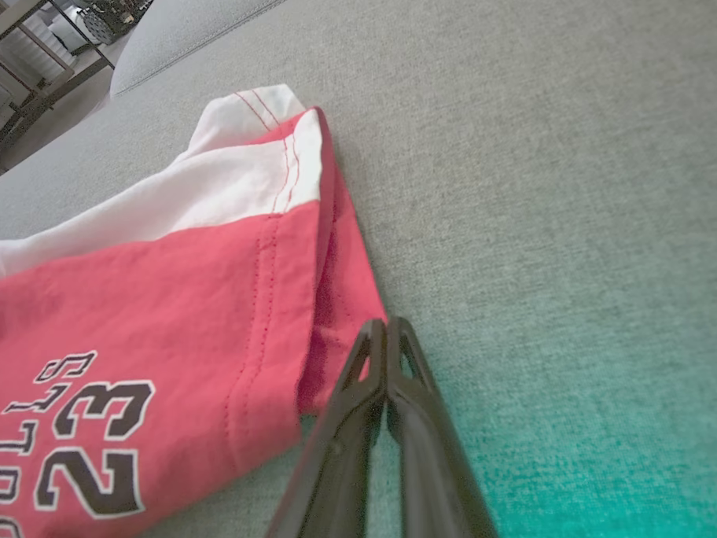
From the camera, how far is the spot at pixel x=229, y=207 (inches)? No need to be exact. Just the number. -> 6
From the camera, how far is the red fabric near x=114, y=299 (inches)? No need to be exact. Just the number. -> 5
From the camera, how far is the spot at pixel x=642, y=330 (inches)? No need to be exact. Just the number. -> 3
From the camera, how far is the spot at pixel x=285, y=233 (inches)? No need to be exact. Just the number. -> 5
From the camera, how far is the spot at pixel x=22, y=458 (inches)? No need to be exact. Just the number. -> 4
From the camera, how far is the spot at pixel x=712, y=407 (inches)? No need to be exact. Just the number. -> 3
